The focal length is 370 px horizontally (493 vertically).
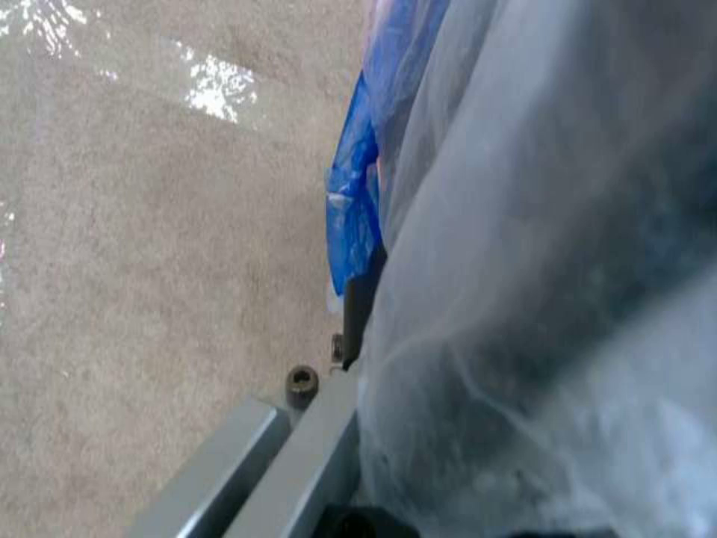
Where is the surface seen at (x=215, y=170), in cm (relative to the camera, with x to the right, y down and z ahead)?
(-14.2, -7.3, 36.2)

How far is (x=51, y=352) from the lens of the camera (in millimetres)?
340

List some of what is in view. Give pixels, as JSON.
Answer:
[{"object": "liner", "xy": [538, 261]}]

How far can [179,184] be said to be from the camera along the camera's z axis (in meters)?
0.35

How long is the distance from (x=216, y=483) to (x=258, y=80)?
13.92 inches

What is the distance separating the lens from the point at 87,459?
35.8cm

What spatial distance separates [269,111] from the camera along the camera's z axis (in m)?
0.37

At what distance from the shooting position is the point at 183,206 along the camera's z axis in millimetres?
356

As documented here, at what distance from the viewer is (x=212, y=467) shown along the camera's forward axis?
2.83 inches

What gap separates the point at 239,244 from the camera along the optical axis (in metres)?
0.37

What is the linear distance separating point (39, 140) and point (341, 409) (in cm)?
38.7

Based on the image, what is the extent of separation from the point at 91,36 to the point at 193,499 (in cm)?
38.7

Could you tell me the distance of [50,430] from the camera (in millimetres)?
348

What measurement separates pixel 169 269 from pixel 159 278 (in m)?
0.01

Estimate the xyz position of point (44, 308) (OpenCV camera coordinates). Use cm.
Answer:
(-29.2, 2.8, 33.5)

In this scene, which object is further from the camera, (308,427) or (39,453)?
(39,453)

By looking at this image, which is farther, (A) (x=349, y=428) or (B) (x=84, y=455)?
(B) (x=84, y=455)

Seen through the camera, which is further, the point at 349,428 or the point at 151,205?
the point at 151,205
